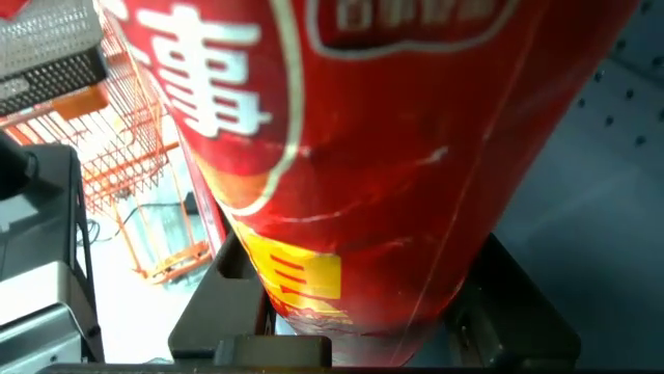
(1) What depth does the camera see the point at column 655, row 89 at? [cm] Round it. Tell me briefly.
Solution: Looks like 22cm.
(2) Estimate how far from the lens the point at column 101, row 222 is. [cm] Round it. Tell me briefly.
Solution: The depth is 137cm.
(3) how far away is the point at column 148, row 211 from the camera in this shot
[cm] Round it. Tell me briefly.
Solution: 140cm from the camera.
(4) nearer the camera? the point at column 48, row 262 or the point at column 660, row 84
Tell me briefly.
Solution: The point at column 660, row 84 is closer.
